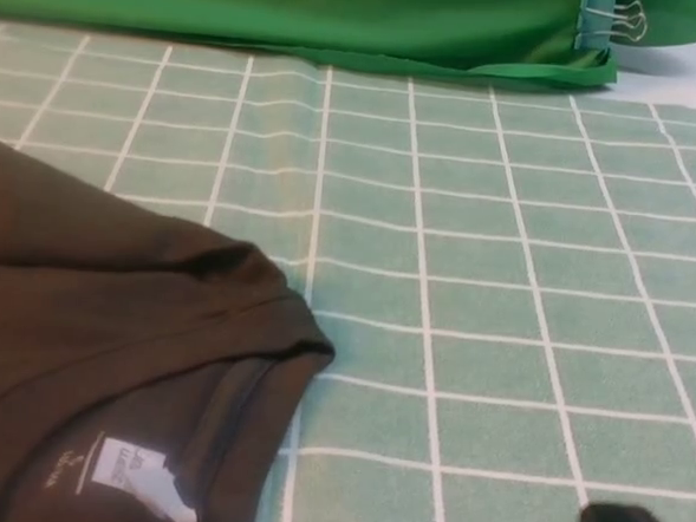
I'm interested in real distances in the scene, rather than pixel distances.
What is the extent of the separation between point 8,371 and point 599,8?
451 mm

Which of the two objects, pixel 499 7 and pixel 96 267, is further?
pixel 499 7

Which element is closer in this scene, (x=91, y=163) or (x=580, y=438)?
(x=580, y=438)

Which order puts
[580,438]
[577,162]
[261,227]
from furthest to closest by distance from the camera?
1. [577,162]
2. [261,227]
3. [580,438]

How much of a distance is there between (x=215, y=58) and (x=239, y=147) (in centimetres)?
11.8

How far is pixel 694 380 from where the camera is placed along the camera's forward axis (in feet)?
1.399

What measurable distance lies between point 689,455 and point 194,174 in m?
0.268

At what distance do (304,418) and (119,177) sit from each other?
18.9cm

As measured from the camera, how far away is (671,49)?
0.757 metres

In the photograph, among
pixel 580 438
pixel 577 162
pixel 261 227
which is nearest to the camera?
pixel 580 438

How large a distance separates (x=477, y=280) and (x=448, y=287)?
0.054ft

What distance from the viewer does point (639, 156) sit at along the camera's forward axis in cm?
60.3

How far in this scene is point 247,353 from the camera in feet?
1.315

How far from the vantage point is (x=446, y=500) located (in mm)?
355

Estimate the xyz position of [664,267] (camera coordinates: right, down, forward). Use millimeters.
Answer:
(148, 3, 501)

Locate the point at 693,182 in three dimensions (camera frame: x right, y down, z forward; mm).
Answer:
(187, -42, 580)

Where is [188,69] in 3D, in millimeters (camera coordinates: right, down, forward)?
(-93, -112, 634)

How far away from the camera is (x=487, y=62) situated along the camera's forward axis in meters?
0.680

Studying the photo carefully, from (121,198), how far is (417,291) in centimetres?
13.6

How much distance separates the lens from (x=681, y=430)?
399 mm

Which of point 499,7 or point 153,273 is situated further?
point 499,7

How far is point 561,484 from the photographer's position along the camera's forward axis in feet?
1.205

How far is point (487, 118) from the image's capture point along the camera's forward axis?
622 mm
